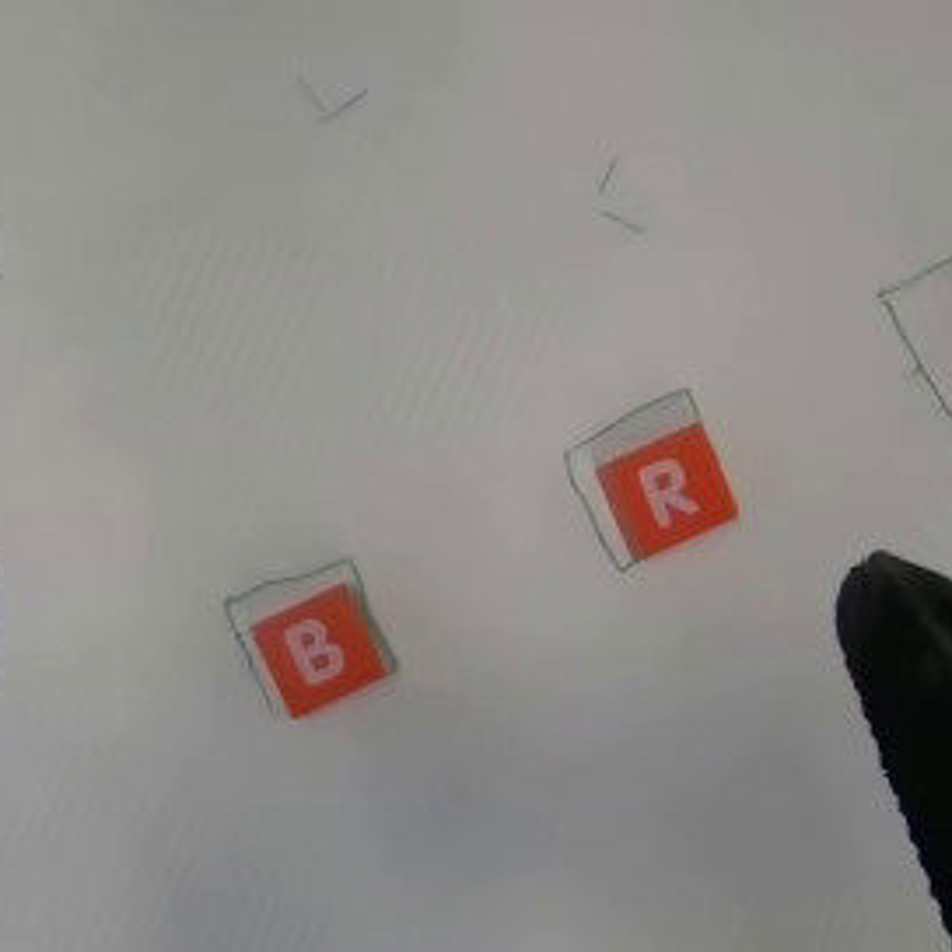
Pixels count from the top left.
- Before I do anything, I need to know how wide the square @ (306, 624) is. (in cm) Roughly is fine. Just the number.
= 4
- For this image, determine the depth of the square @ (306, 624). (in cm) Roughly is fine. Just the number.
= 32
